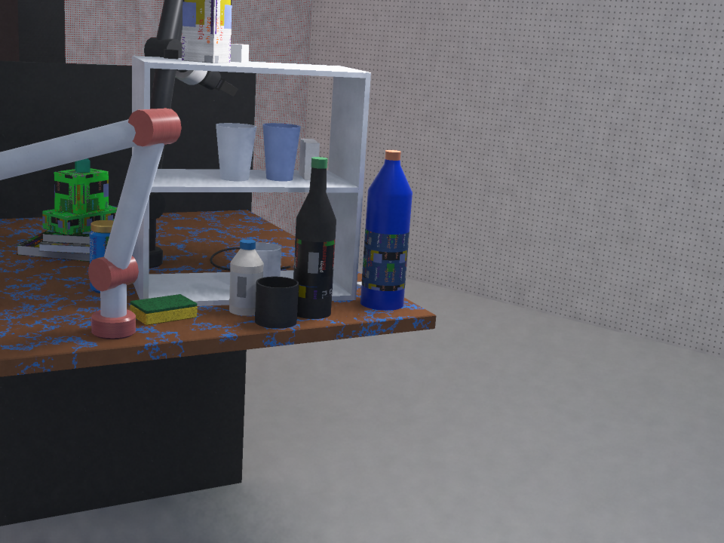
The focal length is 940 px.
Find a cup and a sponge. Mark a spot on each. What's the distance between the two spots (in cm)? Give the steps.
Cup: at (280, 150), depth: about 184.3 cm
Sponge: at (164, 309), depth: about 169.3 cm
Gap across the image: about 36.5 cm
Depth gap = 184.3 - 169.3 = 15.0 cm
Distance = sqrt(gap across the image^2 + depth gap^2) = sqrt(36.5^2 + 15.0^2) = 39.5 cm
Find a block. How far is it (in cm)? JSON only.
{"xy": [239, 53], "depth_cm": 185.5}
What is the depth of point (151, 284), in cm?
189.3
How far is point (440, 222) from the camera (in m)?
5.255
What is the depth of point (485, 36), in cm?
489.2
